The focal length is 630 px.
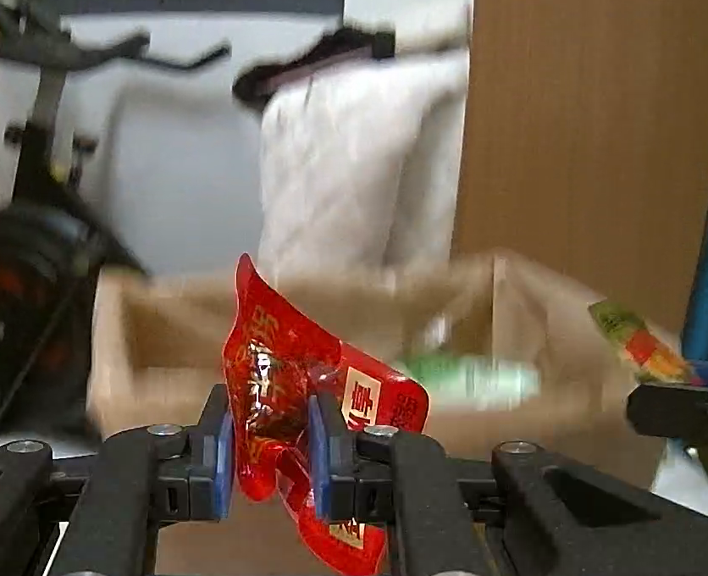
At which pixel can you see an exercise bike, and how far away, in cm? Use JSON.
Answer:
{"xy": [36, 221], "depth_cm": 117.9}

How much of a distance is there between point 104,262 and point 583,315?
1.044 m

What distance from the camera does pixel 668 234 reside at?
697 mm

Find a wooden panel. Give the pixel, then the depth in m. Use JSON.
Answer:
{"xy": [587, 17], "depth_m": 0.642}

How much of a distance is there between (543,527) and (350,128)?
84.3 centimetres

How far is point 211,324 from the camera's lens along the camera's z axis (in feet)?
1.389

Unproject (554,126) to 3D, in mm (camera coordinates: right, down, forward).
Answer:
(232, -180, 686)

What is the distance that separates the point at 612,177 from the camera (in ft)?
2.266

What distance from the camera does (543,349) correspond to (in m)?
0.430

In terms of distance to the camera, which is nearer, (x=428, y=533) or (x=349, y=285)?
(x=428, y=533)

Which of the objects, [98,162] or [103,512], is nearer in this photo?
[103,512]

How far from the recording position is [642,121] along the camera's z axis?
66.6 cm

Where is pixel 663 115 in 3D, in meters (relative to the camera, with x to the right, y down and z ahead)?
(0.364, -0.192, 0.659)

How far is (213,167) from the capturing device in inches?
55.56

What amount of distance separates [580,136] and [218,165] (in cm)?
92.6

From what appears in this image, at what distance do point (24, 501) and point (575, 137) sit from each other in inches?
27.88

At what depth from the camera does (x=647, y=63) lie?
2.114 feet

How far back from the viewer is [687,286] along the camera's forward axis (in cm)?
71.1

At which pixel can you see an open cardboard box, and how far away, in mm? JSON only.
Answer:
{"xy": [527, 322], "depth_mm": 449}

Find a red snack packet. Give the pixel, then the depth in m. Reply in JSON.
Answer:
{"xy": [282, 390], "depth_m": 0.144}

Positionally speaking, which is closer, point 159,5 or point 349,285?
point 349,285
